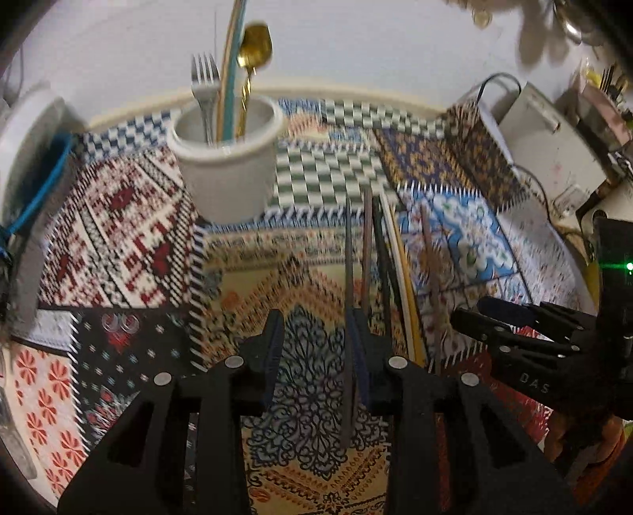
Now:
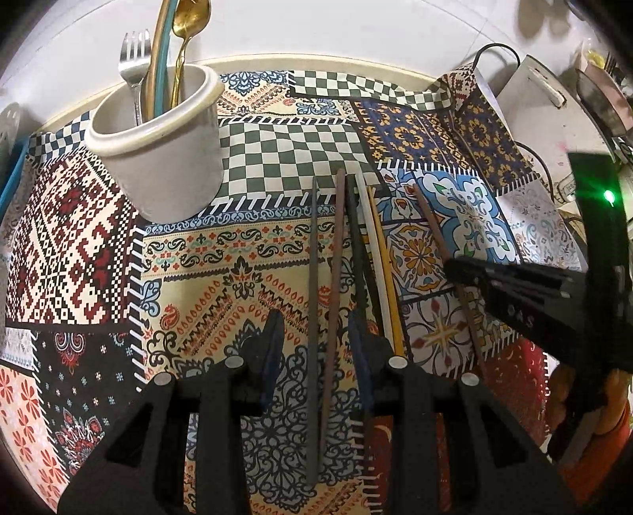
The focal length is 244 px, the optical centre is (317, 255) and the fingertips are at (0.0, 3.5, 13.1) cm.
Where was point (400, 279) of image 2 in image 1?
[416, 277]
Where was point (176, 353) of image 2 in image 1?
[235, 331]
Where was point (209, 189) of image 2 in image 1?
[264, 200]
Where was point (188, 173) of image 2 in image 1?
[251, 186]
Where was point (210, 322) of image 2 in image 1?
[266, 305]
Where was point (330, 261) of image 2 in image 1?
[361, 261]
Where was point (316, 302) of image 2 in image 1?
[352, 292]
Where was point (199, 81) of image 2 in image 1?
[265, 113]
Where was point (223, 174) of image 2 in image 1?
[273, 188]
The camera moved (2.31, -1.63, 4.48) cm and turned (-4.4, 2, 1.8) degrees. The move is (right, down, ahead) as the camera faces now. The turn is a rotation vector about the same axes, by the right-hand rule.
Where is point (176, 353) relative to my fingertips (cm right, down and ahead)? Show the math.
Match in image 1: (235, 331)
Lens distortion: too large to triangulate
Depth by eye ≈ 12.6 cm
Right of the camera ≈ -8.9 cm
Down from the camera ≈ 6.2 cm
Offset = (right, down, depth) - fingertips = (-8.9, 6.2, 12.6) - (0.0, 3.5, 13.1) = (-8.9, 2.7, -0.5) cm
Would the fingertips close on that exact spot? no
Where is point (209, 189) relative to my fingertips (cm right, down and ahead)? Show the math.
Match in image 1: (264, 200)
Lens distortion: too large to triangulate
Depth by eye ≈ 16.1 cm
Right of the camera ≈ -7.9 cm
Down from the camera ≈ -4.8 cm
Offset = (right, down, depth) - fingertips = (-7.9, -4.8, 16.1) - (0.0, 3.5, 13.1) = (-7.9, -8.3, 3.0) cm
Would the fingertips close on that exact spot? no
